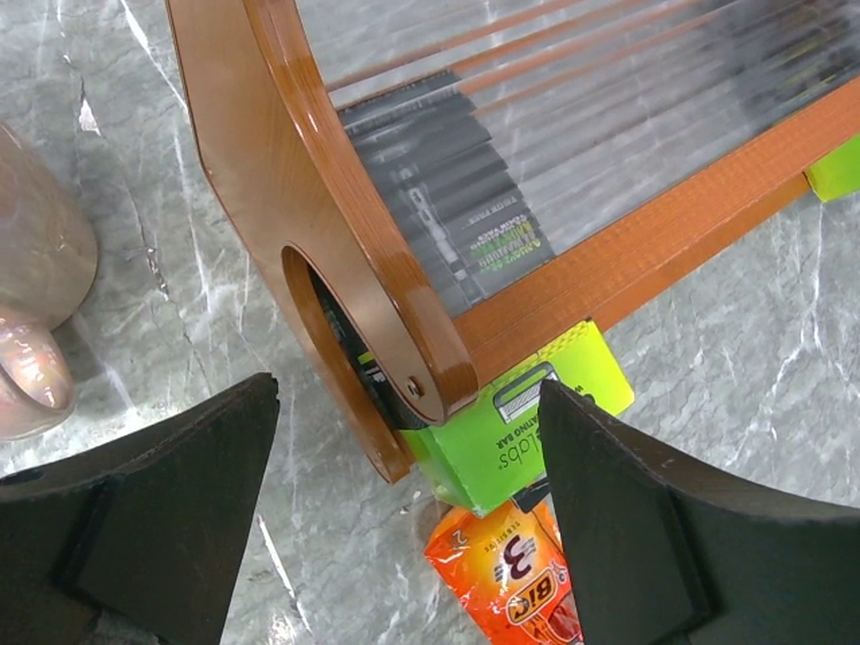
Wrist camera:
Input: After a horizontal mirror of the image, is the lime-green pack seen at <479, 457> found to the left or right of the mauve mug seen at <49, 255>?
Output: left
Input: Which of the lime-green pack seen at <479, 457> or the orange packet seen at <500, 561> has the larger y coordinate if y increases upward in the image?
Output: the lime-green pack
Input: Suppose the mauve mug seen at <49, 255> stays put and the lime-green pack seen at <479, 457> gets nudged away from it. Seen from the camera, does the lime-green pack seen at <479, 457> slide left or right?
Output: right
